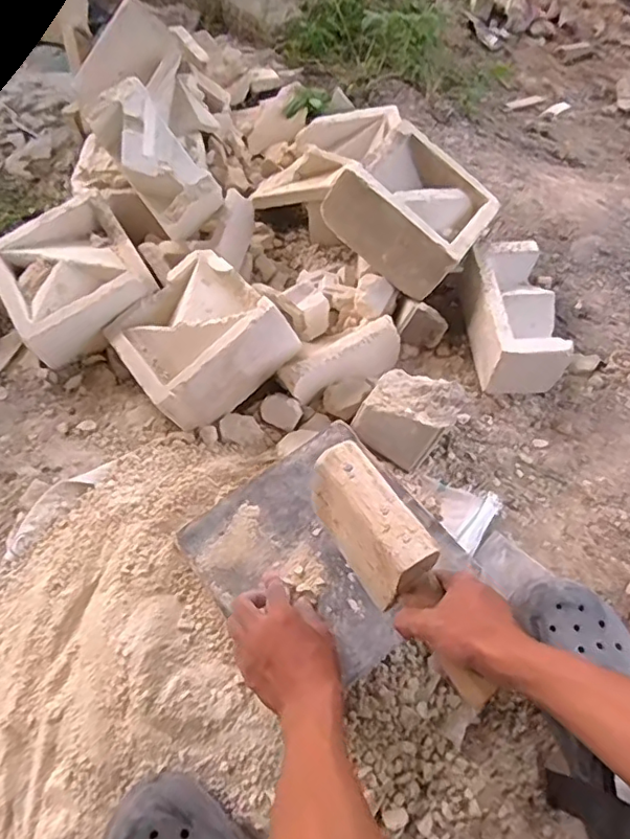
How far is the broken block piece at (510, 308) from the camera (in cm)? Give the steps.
Endpoints: (497, 243), (532, 394)
True span ≈ 22.4 cm
Span in pixels = sqrt((532 - 497)^2 + (394 - 243)^2) = 155 px
Focal length ≈ 580 px
Depth = focal length * true span / span in pixels = 580 * 22.4 / 155 = 83.8 cm
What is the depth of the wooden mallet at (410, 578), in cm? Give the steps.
Endpoints: (324, 452), (489, 700)
True span ≈ 28.2 cm
Span in pixels = sqrt((489 - 324)^2 + (700 - 452)^2) = 298 px
Depth = focal length * true span / span in pixels = 580 * 28.2 / 298 = 54.9 cm
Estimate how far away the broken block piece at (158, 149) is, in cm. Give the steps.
Endpoints: (103, 92), (202, 226)
True span ≈ 25.1 cm
Span in pixels = sqrt((202 - 103)^2 + (226 - 92)^2) = 167 px
Depth = focal length * true span / span in pixels = 580 * 25.1 / 167 = 87.2 cm
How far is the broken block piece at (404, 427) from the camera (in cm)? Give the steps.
Endpoints: (375, 453), (453, 381)
True span ≈ 13.8 cm
Span in pixels = sqrt((453 - 375)^2 + (453 - 381)^2) = 106 px
Depth = focal length * true span / span in pixels = 580 * 13.8 / 106 = 75.5 cm
